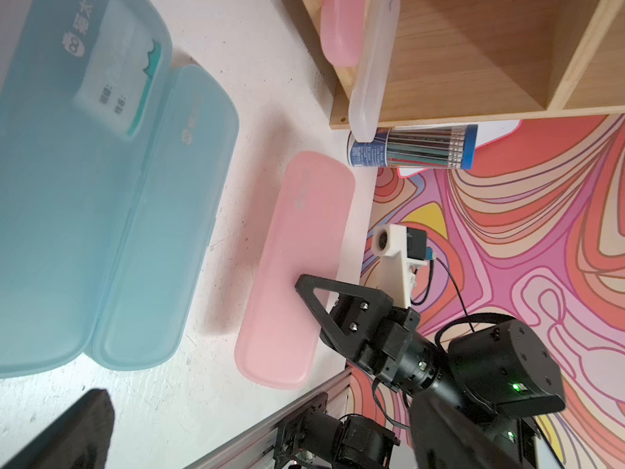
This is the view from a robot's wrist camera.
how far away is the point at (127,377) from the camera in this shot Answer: Looks like 20.7 centimetres.
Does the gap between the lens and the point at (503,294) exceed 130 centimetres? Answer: no
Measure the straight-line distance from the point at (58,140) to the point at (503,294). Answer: That's roughly 82.5 centimetres.
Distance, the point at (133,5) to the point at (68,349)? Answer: Looks like 19.7 centimetres.
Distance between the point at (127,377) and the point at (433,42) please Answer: They're about 53.0 centimetres apart.
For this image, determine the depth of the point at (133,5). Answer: Close to 16.9 centimetres.
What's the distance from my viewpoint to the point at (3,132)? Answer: Roughly 12.2 centimetres.
